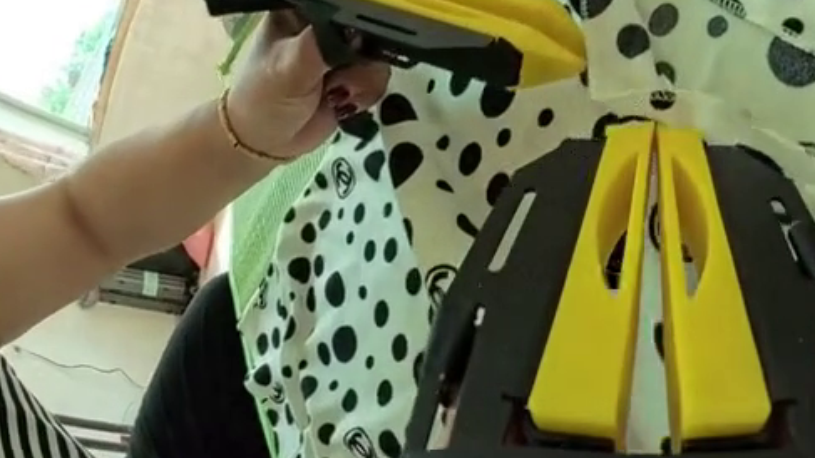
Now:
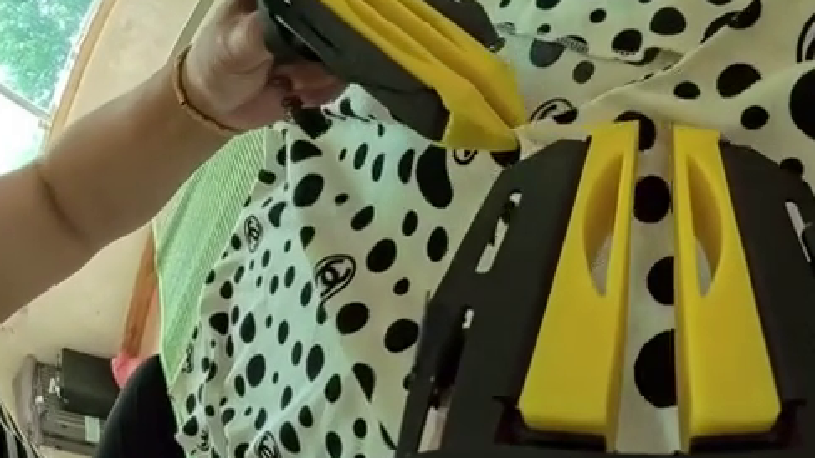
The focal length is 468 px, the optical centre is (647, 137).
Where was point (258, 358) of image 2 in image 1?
[347, 330]
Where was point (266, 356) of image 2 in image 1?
[358, 333]
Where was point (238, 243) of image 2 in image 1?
[324, 182]
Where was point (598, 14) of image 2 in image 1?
out of view
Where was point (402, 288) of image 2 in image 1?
hidden
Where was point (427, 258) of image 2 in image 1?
hidden
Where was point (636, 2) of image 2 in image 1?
out of view
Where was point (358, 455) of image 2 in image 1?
out of view
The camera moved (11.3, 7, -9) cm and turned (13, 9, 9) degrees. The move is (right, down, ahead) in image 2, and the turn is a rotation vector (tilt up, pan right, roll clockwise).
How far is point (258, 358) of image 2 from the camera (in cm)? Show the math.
Same point in image 1: (347, 330)
Lens distortion: too large to triangulate
Estimated depth ≈ 36.1 cm
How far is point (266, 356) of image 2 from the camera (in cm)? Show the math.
Same point in image 1: (358, 333)
Lens distortion: too large to triangulate
Estimated depth ≈ 35.8 cm
